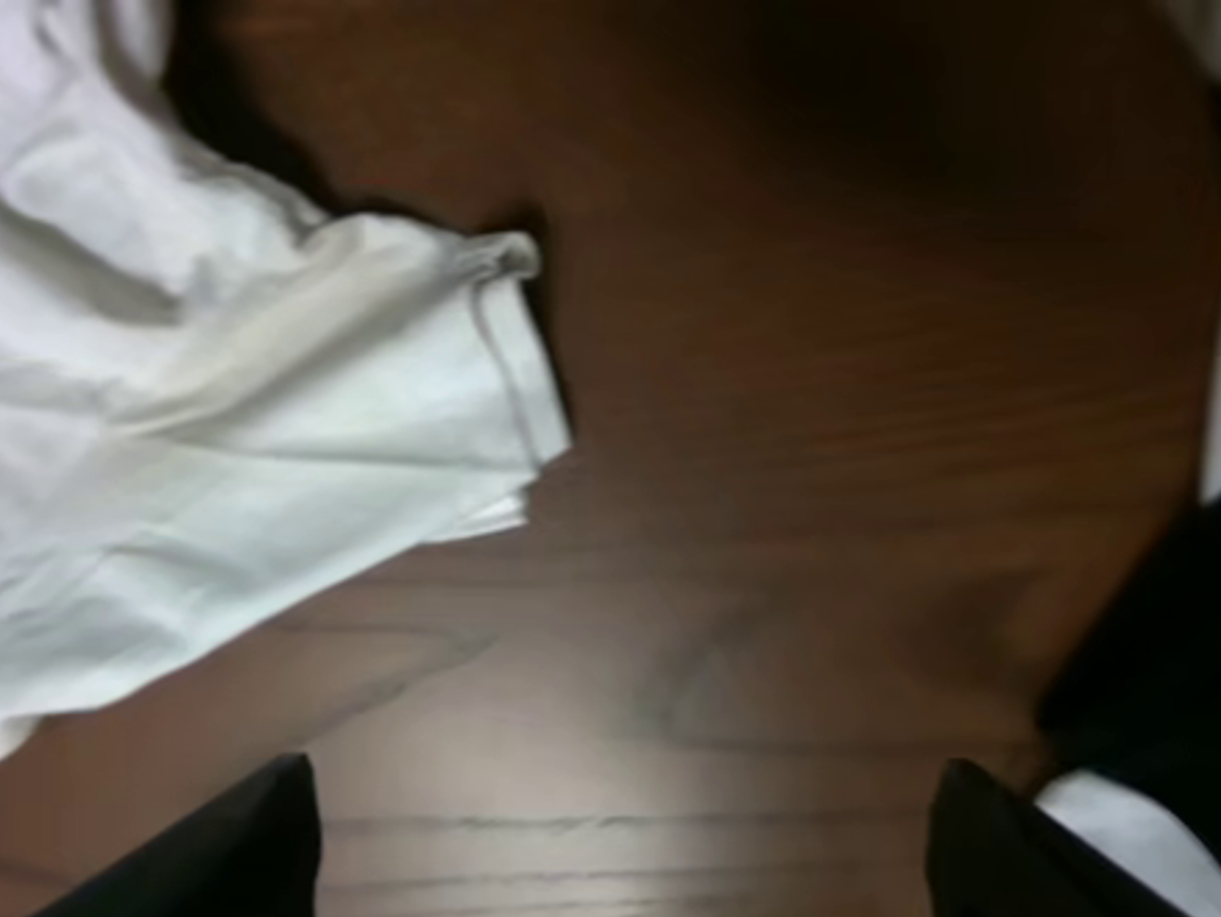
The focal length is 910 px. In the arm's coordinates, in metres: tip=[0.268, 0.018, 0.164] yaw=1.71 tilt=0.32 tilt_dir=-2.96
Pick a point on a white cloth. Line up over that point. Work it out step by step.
White cloth: pixel (182, 391)
Going straight down, the gripper lands at: (635, 553)
Offset right in the picture ≈ -0.134 m
Offset up in the picture ≈ 0.047 m
Picture right, in the arm's axes = (cos(yaw), sin(yaw)) = (cos(1.71), sin(1.71)) = (-0.139, 0.990)
Picture up, in the arm's axes = (-sin(yaw), cos(yaw)) = (-0.990, -0.139)
Move = offset right × picture right + offset up × picture up = -0.134 × (-0.139, 0.990) + 0.047 × (-0.990, -0.139) = (-0.028, -0.139) m
Goal = tip + move = (0.268, 0.018) + (-0.028, -0.139) = (0.240, -0.121) m
Distance to move = √((-0.028)² + (-0.139)²) = 0.142 m
Lined up before the move (within 0.02 m)? 0.142 ≥ 0.02, so no
